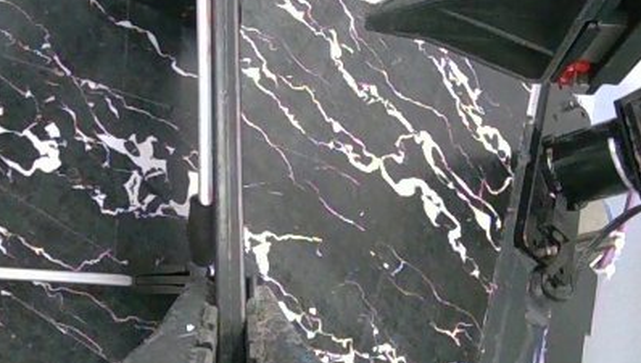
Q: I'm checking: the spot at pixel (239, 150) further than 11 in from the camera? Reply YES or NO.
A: NO
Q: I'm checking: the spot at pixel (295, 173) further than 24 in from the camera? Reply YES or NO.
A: NO
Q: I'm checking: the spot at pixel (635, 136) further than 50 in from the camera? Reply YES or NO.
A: NO
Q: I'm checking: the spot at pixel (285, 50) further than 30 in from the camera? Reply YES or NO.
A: NO
